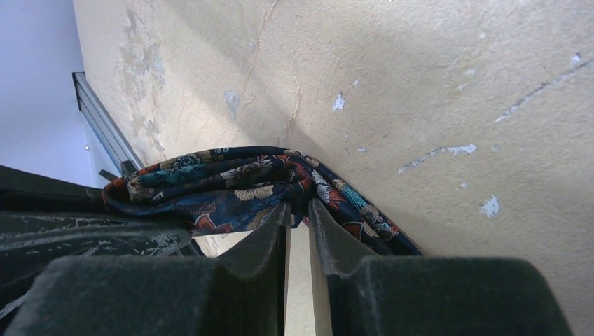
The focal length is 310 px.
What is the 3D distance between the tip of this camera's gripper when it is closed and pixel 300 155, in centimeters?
2.4

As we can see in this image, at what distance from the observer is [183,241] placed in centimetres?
14.1

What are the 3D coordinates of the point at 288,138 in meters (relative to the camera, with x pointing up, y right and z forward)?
(0.019, -0.008, 0.164)

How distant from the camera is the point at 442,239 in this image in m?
0.118

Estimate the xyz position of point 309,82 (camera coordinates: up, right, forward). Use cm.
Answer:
(4.2, 0.3, 14.3)

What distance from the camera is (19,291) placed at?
11.2cm

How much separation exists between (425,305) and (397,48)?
3.91 inches

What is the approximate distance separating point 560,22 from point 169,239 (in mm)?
155

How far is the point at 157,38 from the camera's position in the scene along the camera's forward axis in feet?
0.782

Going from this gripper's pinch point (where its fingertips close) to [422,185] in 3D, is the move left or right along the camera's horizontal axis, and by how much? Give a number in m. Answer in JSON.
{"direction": "right", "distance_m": 0.048}

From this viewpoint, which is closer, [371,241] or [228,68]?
[371,241]

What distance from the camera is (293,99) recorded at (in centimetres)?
15.3

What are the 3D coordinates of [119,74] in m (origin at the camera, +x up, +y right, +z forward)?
(0.108, -0.200, 0.329)

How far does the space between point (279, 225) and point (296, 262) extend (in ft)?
0.322

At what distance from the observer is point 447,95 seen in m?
0.101

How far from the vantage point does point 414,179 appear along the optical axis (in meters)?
0.119

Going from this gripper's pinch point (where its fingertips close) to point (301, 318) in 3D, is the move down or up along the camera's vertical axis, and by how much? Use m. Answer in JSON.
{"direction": "down", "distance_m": 0.086}

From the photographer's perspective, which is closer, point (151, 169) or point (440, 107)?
point (440, 107)

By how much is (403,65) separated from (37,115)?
1.879ft

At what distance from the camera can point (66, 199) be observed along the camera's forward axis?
117 millimetres

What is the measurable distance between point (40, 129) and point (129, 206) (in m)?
0.506

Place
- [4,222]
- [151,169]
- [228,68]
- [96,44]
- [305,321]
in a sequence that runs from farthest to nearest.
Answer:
[96,44]
[305,321]
[228,68]
[151,169]
[4,222]

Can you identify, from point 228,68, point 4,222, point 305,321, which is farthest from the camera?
point 305,321

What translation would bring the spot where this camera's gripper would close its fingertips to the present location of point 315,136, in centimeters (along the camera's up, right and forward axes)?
(3.3, 0.8, 0.0)

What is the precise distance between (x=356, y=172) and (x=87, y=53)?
0.429 m

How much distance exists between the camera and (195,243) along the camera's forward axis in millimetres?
314

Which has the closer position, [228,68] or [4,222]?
[4,222]
